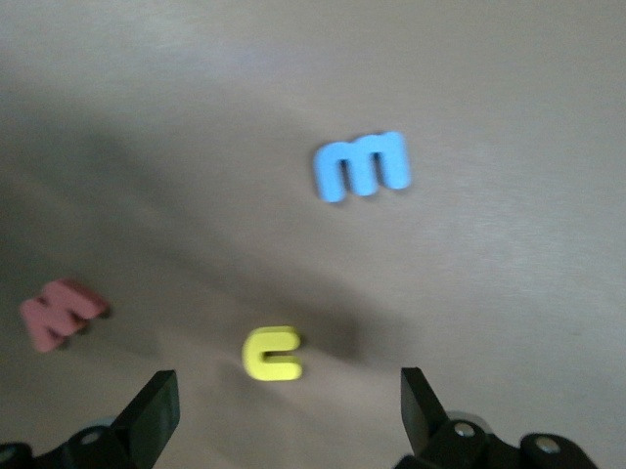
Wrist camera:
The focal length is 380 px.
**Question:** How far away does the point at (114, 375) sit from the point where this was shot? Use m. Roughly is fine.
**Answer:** 0.18 m

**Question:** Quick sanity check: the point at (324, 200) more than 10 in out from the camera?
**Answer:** no

